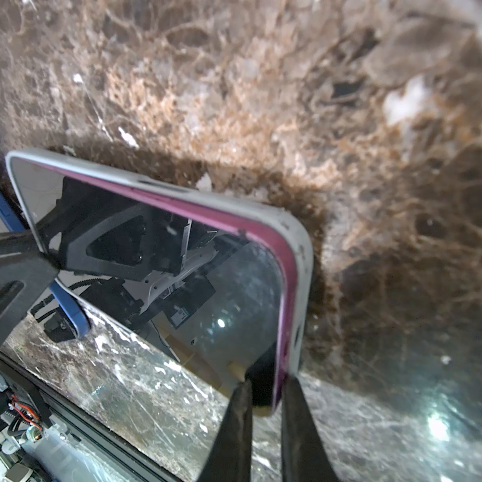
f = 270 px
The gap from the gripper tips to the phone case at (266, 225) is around 57 mm.
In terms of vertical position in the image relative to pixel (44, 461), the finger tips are further up.
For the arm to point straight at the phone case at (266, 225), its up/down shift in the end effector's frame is 57 mm up.
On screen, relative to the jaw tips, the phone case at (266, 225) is higher.
